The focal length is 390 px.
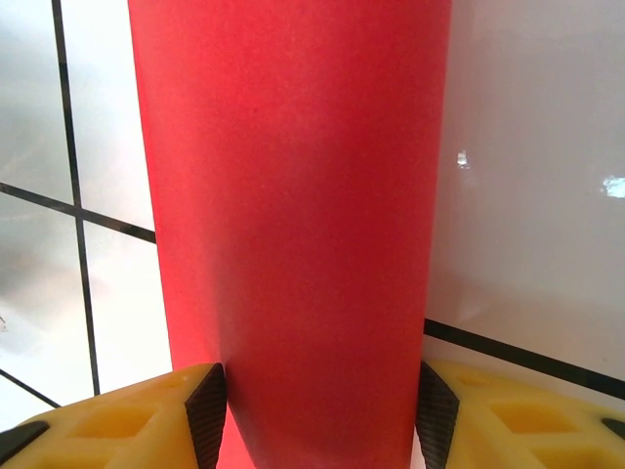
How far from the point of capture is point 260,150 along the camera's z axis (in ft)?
0.22

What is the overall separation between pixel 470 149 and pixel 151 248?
94 mm

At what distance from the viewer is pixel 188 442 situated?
7.1 centimetres

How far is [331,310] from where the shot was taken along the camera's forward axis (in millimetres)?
72

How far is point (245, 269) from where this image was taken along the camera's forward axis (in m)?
0.08

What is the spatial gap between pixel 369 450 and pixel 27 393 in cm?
18.3

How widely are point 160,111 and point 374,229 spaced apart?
0.06 m

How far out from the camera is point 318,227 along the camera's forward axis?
0.07m

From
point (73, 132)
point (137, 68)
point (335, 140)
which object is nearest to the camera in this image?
point (335, 140)

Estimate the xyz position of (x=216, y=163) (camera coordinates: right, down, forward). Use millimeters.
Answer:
(-19, -15, 76)

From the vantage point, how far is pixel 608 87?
62mm

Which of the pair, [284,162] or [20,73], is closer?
[284,162]

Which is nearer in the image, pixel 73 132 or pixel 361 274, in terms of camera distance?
pixel 361 274

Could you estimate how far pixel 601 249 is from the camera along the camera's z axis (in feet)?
0.23

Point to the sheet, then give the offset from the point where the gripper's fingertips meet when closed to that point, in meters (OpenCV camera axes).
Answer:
(294, 195), offset (-0.005, -0.042, -0.026)

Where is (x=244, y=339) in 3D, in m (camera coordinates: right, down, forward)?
(-0.015, 0.022, 0.084)

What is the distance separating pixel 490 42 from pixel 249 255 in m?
0.06

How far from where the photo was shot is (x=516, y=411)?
0.07m
